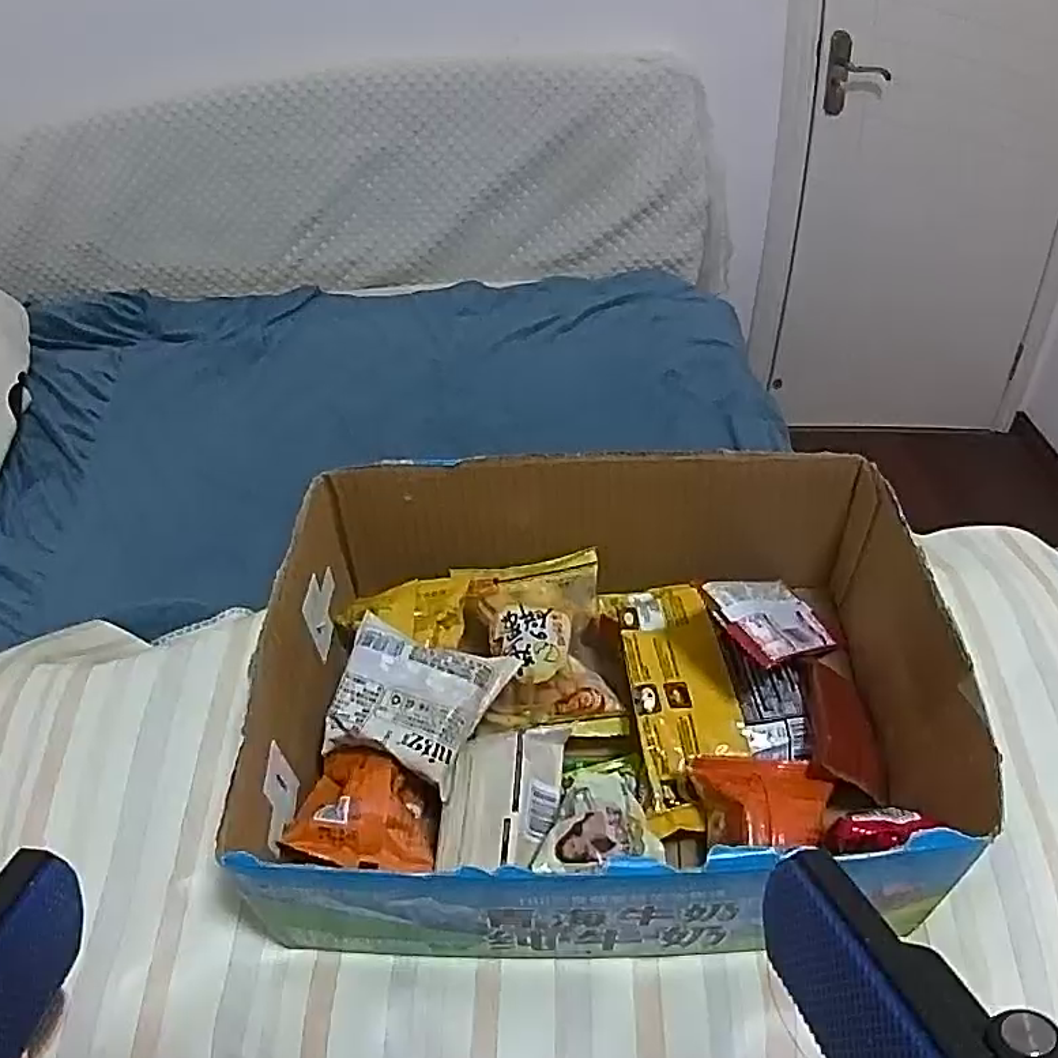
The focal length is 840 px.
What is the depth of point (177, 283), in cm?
165.4
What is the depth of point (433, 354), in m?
1.55
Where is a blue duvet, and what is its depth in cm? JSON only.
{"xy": [356, 407], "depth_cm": 145.1}
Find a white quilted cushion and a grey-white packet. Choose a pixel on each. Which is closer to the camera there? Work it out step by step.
White quilted cushion: at (334, 173), depth: about 153.7 cm
Grey-white packet: at (405, 699), depth: about 44.8 cm
Comparison: 44.8 < 153.7
Answer: grey-white packet
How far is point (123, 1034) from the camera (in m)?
0.38
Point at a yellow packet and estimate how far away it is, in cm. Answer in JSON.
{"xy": [667, 699], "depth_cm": 44.8}
